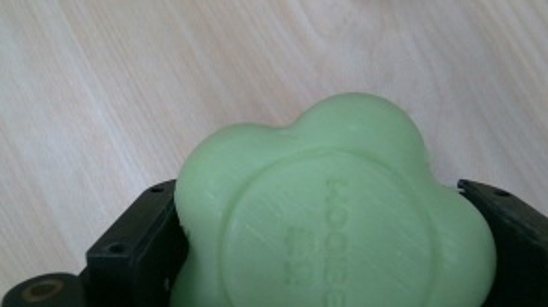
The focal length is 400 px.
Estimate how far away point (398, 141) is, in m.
0.07
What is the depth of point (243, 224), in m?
0.07
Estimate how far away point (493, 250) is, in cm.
7.6
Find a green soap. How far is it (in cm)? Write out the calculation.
Pixel: (339, 267)
Opposite edges: (189, 237), (492, 252)
Apparent size = √((492 − 189)² + (252 − 237)²) = 303 px
Physical size ≈ 5.6 cm
Depth = focal length × physical size / apparent size = 400 × 5.6 / 303 = 7.4 cm
